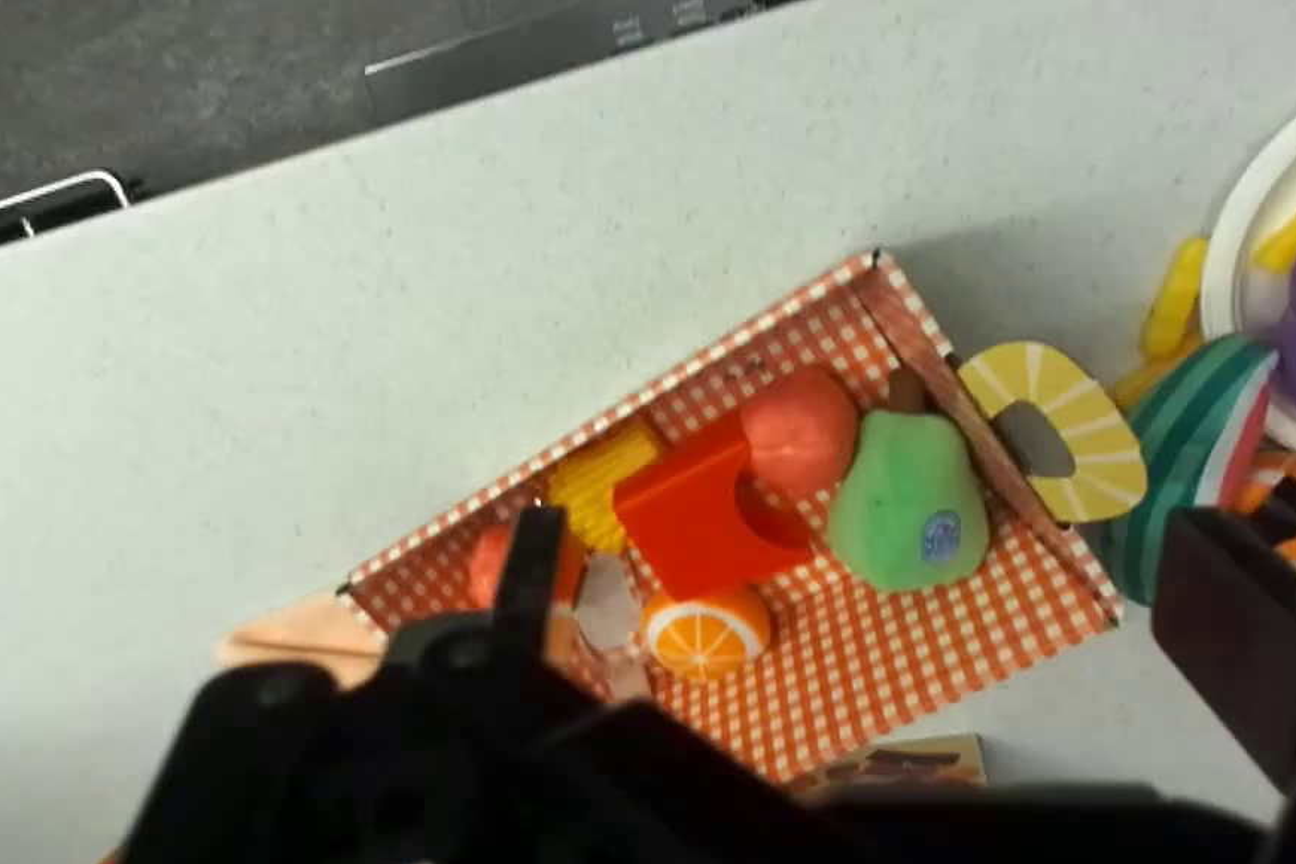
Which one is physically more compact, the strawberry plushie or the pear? The strawberry plushie
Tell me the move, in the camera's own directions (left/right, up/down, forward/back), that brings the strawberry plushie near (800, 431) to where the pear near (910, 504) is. 4.4cm to the right / 3.0cm down / 0.5cm back
